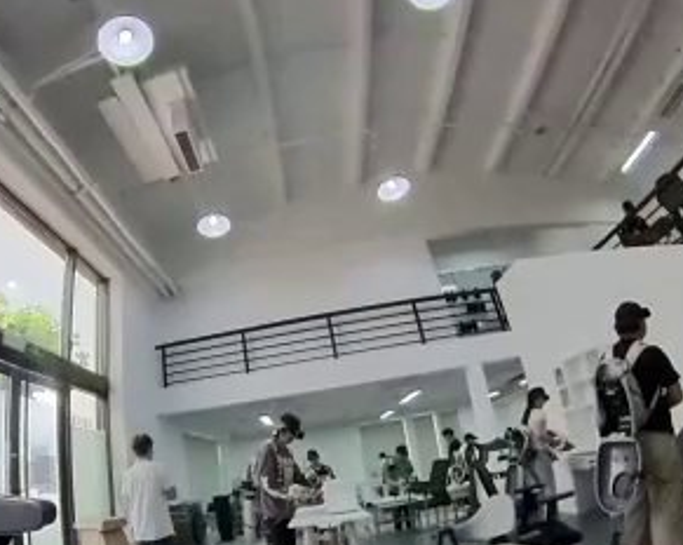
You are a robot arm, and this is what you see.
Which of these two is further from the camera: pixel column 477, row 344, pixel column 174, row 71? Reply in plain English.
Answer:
Pixel column 477, row 344 lies farther out.
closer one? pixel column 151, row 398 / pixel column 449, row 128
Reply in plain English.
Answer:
That would be pixel column 151, row 398.
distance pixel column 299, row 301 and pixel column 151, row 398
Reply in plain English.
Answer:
~310 centimetres
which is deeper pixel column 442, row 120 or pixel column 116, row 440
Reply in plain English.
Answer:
Pixel column 442, row 120 is more distant.
